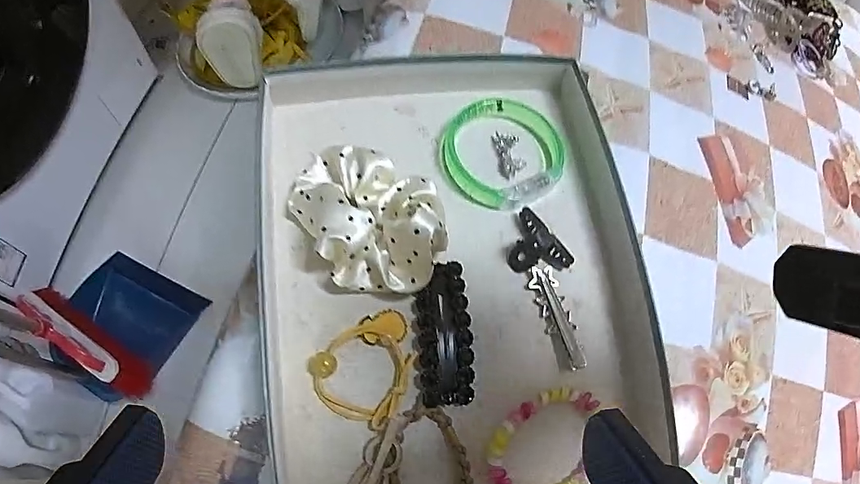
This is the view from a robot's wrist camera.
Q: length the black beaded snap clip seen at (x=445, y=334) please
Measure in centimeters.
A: approx. 8.0cm
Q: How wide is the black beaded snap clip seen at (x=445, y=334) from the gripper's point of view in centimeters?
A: approx. 3.0cm
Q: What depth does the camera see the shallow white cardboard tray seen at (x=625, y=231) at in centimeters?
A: approx. 27.0cm
